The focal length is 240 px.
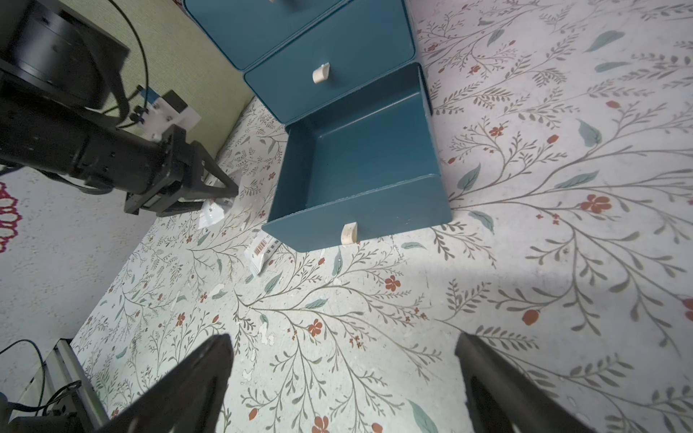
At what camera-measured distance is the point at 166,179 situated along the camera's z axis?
250 mm

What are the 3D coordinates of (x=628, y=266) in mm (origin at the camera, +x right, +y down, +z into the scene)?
(184, 33, 156)

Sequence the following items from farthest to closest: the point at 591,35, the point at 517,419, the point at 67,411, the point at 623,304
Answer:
1. the point at 67,411
2. the point at 591,35
3. the point at 623,304
4. the point at 517,419

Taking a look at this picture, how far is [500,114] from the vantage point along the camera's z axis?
10.37 inches

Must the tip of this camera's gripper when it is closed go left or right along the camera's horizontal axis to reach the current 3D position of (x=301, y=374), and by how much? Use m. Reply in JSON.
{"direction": "left", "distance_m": 0.040}

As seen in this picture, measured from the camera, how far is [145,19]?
1.651 feet

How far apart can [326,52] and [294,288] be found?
9.62 inches

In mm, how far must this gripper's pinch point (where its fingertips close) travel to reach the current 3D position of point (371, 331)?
132

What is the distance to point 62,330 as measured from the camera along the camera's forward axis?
21.78 inches

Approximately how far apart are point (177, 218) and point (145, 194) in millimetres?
348

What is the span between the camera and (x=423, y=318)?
199 mm

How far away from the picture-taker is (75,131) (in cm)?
20.4

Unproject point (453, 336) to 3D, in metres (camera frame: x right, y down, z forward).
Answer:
(0.083, 0.087, 0.183)

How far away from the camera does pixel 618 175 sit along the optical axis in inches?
7.22

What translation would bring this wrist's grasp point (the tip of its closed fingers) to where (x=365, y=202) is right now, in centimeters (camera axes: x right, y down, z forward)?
(1.9, -5.8, 11.6)

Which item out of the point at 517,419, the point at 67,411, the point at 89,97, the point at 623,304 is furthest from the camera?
the point at 67,411

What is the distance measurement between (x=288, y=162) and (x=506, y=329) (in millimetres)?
274

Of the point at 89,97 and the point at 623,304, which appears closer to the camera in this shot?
the point at 623,304

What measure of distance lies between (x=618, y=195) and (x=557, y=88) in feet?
0.418

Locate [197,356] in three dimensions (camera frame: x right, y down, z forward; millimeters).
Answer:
(-49, 45, 81)

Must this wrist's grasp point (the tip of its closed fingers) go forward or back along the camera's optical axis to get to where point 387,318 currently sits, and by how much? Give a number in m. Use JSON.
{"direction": "forward", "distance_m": 0.118}

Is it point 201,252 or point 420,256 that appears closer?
point 420,256

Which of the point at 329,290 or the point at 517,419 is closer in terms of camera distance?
the point at 517,419

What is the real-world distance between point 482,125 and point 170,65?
621 mm

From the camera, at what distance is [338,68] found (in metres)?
0.265

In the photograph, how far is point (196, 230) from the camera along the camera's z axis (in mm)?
482

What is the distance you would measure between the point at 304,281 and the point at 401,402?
0.478ft
